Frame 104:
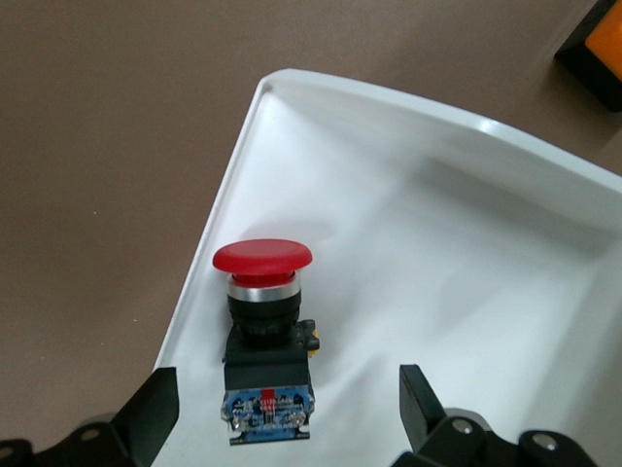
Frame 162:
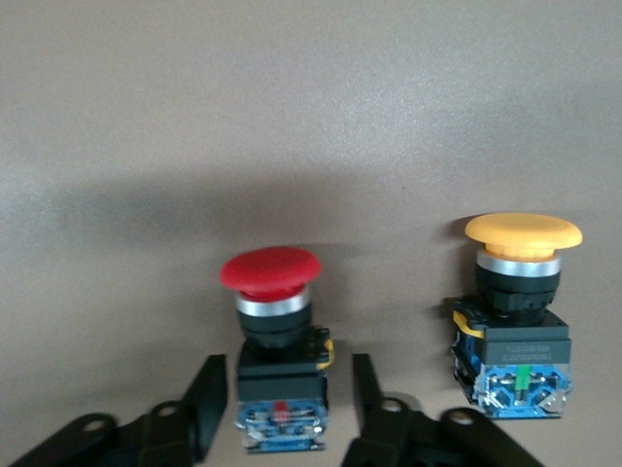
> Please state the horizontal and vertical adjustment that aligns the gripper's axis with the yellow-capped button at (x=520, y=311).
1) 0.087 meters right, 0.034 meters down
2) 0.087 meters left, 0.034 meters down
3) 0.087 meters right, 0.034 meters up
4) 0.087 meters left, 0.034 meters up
3
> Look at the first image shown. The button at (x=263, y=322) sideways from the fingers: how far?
0.009 meters left
